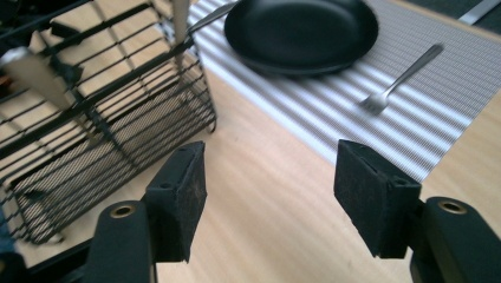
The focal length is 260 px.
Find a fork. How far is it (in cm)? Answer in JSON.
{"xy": [396, 80], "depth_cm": 31.5}
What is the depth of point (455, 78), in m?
0.315
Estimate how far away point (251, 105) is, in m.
0.319
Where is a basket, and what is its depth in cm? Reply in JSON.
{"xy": [89, 106], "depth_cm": 17.3}
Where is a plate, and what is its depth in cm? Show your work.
Position in the image: (301, 30)
Edges: (226, 37), (376, 37)
Size in the image = 376 - 226 = 150 px
Actual size ~ 19.9 cm
Depth = focal length * actual size / size in the image = 260 * 19.9 / 150 = 34.5 cm
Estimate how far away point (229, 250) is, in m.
0.230
